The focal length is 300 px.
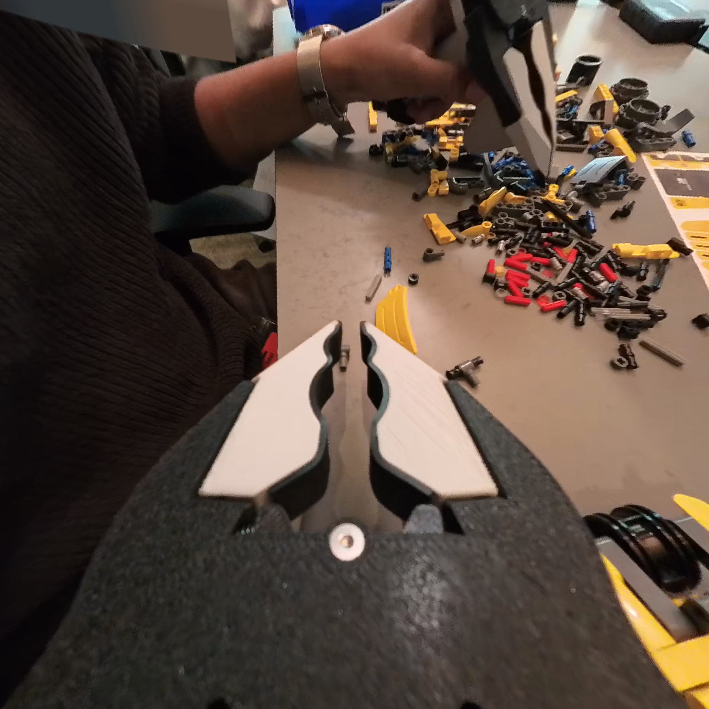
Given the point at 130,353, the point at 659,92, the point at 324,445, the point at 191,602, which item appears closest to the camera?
the point at 191,602

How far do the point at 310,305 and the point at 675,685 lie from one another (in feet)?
0.72

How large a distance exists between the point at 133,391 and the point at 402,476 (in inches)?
8.00

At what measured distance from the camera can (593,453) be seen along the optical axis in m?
0.16

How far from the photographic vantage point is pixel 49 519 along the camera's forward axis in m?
0.16

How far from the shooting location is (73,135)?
18.1cm

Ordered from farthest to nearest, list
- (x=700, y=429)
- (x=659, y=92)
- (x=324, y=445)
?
(x=659, y=92) → (x=700, y=429) → (x=324, y=445)

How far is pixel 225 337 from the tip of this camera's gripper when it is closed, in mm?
165

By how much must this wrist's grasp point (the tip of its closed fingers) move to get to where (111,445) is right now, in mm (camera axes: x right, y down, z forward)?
(-150, 70, 31)

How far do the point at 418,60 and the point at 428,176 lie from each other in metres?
0.08

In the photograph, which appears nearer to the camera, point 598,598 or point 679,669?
point 598,598

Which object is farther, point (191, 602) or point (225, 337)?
point (225, 337)

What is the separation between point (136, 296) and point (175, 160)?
188mm

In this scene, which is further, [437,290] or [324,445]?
[437,290]

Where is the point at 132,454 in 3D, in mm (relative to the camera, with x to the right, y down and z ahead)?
(-142, 64, 190)

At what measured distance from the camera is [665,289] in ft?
0.68

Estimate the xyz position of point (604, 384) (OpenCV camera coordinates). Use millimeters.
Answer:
(147, 18, 175)

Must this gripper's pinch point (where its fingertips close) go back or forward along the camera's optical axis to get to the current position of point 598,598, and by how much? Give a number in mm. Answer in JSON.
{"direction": "back", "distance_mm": 104}

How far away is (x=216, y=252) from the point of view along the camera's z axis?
53.46 inches

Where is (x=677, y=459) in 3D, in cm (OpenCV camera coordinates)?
(16.6, 5.4, 15.3)

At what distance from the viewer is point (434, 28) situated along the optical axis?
0.735 feet

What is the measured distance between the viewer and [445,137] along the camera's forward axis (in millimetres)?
308

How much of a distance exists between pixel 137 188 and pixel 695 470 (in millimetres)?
384

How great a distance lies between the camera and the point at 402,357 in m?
0.11

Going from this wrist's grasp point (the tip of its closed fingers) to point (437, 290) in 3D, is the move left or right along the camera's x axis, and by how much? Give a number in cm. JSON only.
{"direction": "right", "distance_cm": 6.0}

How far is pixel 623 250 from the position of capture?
0.715 feet

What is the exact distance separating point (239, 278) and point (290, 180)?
5.02 inches
